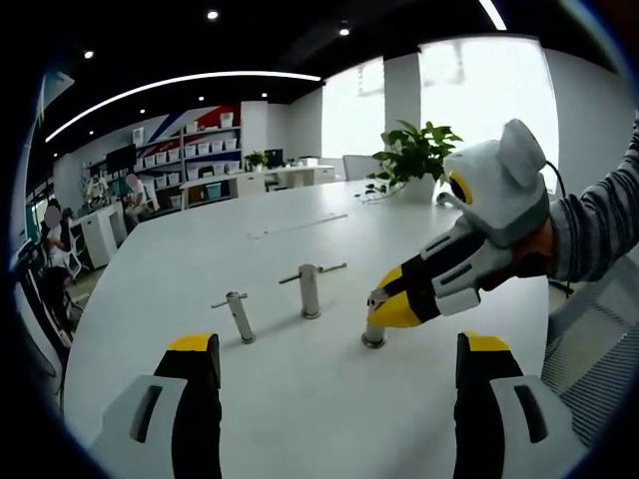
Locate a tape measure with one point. I don't see a tape measure.
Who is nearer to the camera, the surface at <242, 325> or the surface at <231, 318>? the surface at <242, 325>
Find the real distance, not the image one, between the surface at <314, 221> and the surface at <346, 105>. approx. 392.5 centimetres
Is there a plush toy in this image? no
